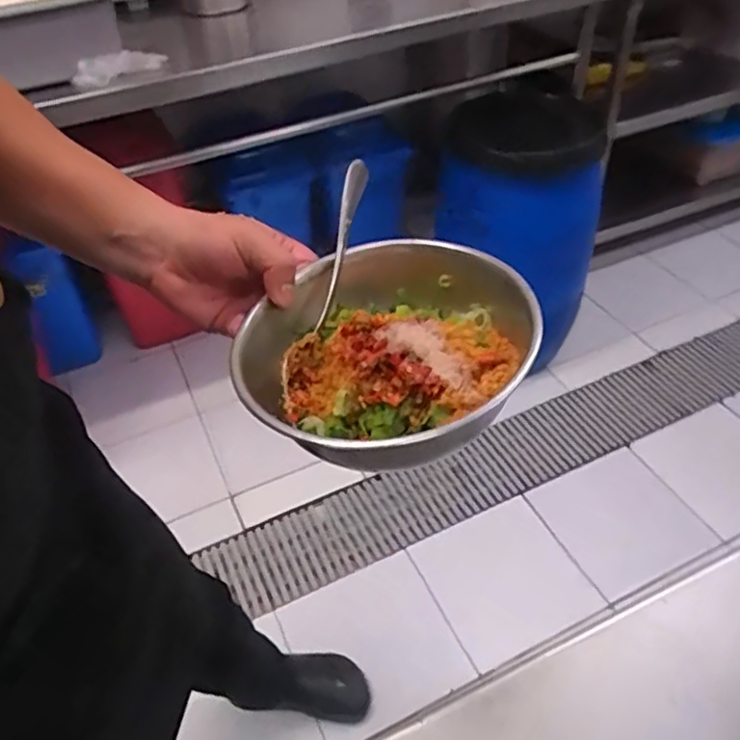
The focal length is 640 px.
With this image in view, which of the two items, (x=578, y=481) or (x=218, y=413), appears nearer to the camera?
(x=578, y=481)

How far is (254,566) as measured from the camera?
1.360 meters

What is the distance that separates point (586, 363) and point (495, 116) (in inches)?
27.81

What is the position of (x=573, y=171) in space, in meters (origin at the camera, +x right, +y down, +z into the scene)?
(0.434, -0.424, 1.358)

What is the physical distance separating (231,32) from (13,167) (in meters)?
1.091

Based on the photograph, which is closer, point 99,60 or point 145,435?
point 99,60

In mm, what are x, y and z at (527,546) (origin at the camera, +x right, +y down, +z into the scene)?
(333, 373, 1346)

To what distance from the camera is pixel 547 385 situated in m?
1.679

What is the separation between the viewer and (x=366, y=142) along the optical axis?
70.01 inches

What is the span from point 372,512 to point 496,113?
986mm

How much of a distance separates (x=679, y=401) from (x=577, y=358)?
0.290m

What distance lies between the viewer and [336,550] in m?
1.371

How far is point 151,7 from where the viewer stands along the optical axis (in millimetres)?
1359

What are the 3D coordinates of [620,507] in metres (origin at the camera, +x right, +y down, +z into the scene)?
(0.543, 0.298, 1.385)

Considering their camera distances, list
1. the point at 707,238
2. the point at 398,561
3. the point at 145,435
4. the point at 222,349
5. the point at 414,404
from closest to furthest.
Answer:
the point at 414,404 < the point at 398,561 < the point at 145,435 < the point at 222,349 < the point at 707,238

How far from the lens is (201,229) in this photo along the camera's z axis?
0.399 metres

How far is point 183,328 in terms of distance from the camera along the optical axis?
1827 millimetres

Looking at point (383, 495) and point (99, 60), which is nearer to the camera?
point (99, 60)

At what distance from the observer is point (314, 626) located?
1264 millimetres

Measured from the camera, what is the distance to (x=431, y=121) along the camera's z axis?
158.0 centimetres

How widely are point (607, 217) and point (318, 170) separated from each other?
0.884m

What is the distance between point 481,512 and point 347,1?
3.948ft

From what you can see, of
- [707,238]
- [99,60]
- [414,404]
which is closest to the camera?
[414,404]
